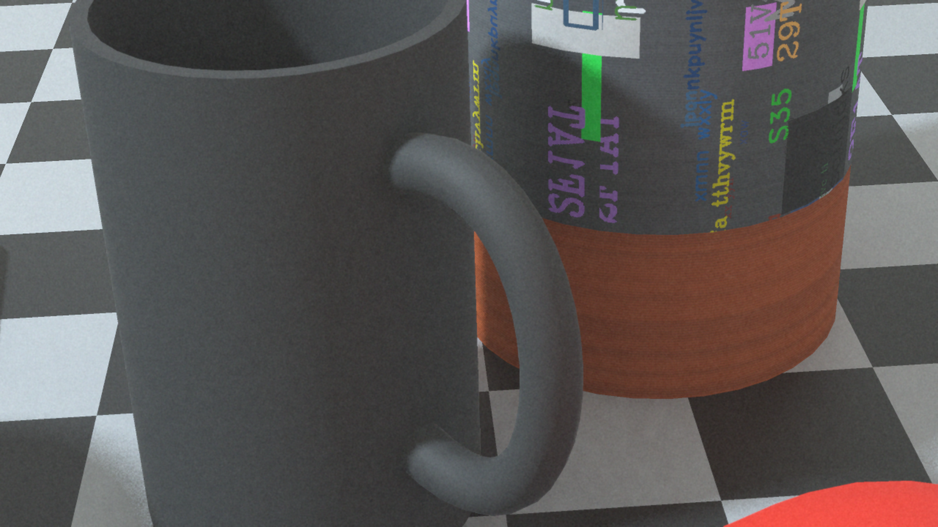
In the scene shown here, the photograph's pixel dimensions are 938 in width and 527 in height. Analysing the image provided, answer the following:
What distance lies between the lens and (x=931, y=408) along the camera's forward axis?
334mm

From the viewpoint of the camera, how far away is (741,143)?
0.31 meters

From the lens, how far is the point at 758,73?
305 millimetres

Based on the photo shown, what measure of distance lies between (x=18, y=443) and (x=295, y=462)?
0.09 metres

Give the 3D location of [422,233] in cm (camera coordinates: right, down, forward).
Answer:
(-0.8, -0.5, 26.6)

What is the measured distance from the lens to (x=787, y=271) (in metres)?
0.33

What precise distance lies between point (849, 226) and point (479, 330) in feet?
0.34

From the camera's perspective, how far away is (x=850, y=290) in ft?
1.23

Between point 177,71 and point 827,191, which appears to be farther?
point 827,191

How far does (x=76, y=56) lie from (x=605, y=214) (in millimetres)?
112

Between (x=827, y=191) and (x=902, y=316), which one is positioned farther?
(x=902, y=316)

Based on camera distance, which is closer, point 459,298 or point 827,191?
point 459,298

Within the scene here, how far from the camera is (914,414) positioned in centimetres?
33.2

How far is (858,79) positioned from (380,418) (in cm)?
12.9

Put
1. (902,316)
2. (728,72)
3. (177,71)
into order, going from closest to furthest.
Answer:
(177,71) → (728,72) → (902,316)

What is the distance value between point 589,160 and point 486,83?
1.08 inches

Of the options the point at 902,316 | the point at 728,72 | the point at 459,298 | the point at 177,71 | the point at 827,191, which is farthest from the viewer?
the point at 902,316

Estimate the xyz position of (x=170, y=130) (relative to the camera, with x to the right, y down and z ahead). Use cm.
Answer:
(-4.6, -2.1, 24.7)

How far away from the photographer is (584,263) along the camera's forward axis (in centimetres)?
32.7

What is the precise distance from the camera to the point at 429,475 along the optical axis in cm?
27.8

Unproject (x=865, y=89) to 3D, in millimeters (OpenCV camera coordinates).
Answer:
(117, -52, 474)

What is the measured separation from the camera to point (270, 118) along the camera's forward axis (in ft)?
0.80

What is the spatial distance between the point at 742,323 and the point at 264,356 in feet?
0.37
